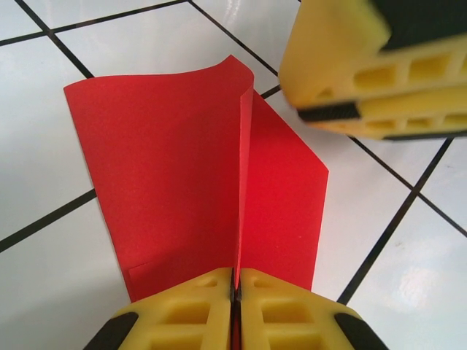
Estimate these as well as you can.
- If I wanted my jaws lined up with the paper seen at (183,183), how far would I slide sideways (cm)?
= 2.3 to the left
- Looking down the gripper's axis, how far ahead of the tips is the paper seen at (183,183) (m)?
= 0.046
